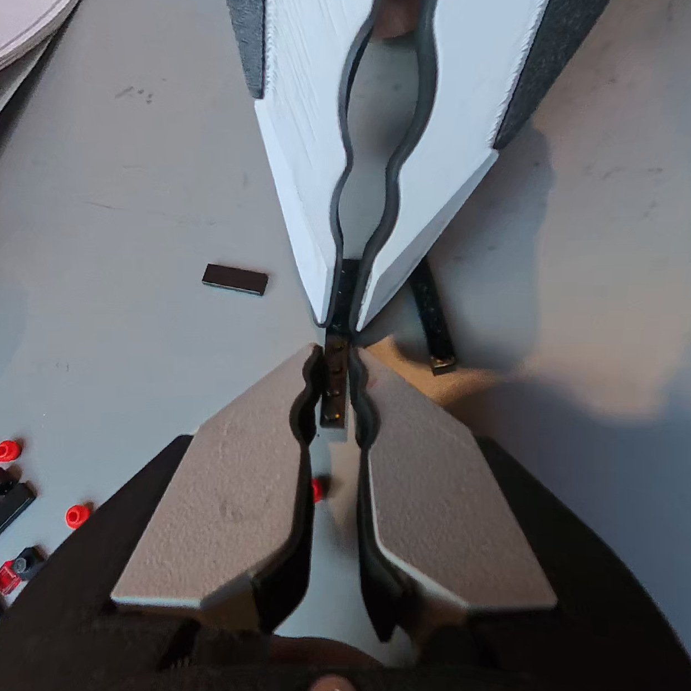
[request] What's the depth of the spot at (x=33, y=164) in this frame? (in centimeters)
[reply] 20.3cm
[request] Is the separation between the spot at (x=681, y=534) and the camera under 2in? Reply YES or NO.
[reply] NO
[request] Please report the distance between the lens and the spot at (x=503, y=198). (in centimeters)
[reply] 17.1cm
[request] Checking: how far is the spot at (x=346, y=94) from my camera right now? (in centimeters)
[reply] 11.9cm
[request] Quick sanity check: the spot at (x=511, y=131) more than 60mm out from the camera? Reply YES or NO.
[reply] YES
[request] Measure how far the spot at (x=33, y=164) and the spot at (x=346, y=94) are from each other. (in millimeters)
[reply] 161mm
